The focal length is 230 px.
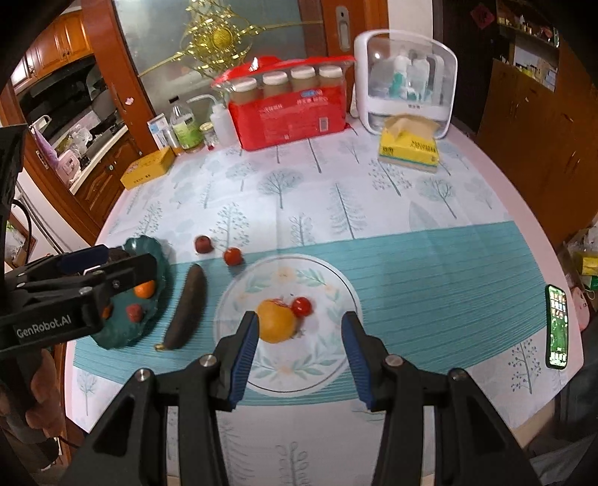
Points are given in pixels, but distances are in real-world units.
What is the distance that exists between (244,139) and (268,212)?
244 mm

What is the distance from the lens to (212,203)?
43.7 centimetres

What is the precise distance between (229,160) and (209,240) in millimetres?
278

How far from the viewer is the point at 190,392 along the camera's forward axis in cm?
5.9

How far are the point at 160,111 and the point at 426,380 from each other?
87.6cm

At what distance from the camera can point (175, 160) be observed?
23.42 inches

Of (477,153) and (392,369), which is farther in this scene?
(477,153)

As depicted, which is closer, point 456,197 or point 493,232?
point 493,232

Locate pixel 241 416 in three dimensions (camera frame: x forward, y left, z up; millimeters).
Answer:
(224, 72, -195)

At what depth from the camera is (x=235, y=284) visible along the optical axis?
328mm

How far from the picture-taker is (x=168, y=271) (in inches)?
14.11

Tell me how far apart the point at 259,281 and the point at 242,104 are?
0.376m

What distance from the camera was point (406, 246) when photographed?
32.5 cm

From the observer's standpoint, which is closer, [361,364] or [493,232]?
[361,364]

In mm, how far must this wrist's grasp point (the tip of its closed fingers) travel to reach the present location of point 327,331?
159

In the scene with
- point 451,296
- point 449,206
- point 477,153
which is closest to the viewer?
point 451,296

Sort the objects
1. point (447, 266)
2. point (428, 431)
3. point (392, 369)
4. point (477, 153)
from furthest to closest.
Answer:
1. point (477, 153)
2. point (447, 266)
3. point (428, 431)
4. point (392, 369)

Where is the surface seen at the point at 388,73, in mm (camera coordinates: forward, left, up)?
(421, -231, 481)

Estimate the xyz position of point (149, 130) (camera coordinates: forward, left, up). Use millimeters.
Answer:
(569, 516, 435)

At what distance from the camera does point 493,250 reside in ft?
0.966

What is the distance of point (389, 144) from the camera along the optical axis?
406 millimetres

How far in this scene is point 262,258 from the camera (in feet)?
1.136

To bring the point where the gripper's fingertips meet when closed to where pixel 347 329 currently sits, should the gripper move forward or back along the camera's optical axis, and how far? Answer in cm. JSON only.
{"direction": "back", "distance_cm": 2.0}

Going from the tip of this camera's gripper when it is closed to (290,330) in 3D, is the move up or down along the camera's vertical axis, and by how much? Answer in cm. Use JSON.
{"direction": "down", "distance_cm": 4.7}

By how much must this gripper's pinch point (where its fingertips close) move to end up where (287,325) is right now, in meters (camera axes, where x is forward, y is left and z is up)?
(0.119, 0.015, -0.039)

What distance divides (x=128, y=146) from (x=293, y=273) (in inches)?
73.64

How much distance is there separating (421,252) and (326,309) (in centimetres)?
17.1
